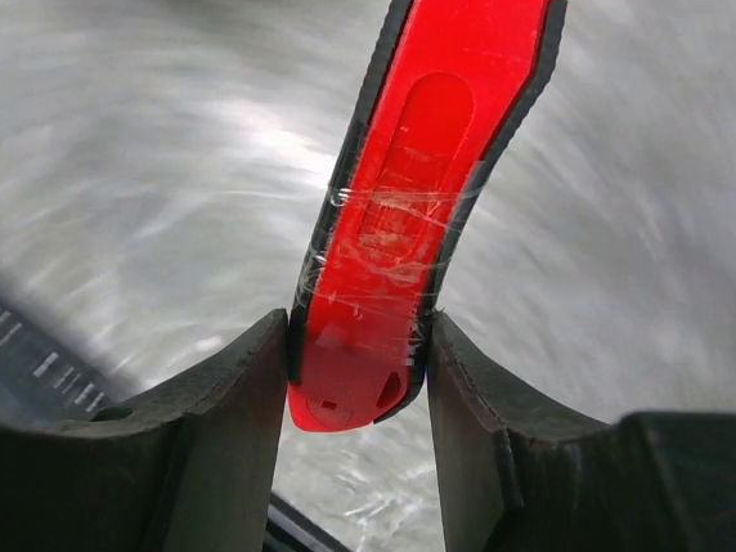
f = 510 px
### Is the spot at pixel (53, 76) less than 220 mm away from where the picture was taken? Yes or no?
No.

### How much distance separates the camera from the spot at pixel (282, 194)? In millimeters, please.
291 mm.

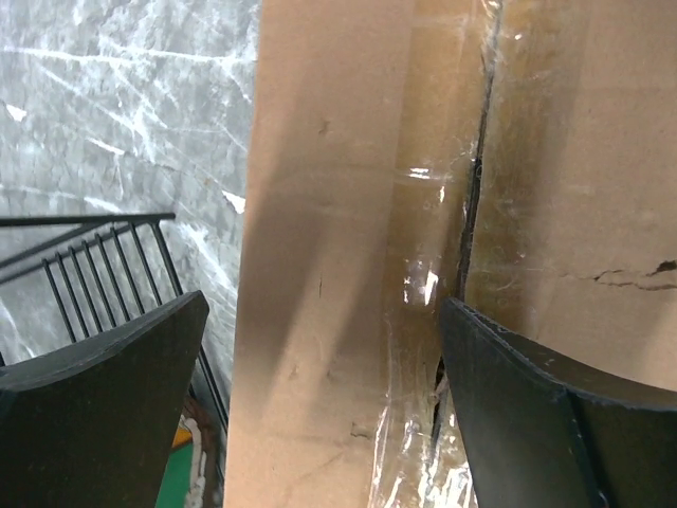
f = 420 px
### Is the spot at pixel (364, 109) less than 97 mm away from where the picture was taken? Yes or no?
No.

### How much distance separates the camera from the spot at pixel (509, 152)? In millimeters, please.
128 mm.

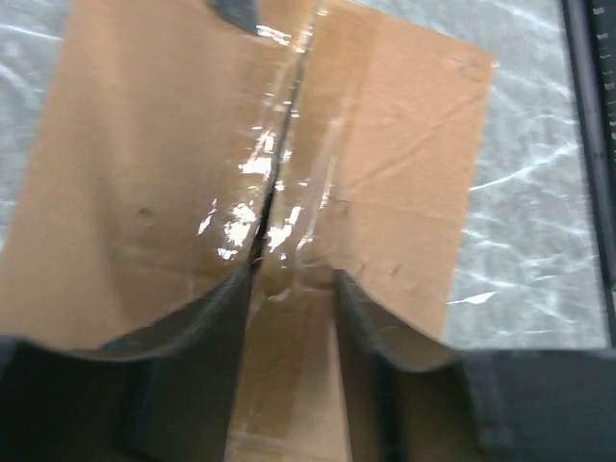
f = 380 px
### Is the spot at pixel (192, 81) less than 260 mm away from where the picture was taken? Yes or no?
Yes.

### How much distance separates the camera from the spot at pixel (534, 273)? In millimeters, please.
291 mm.

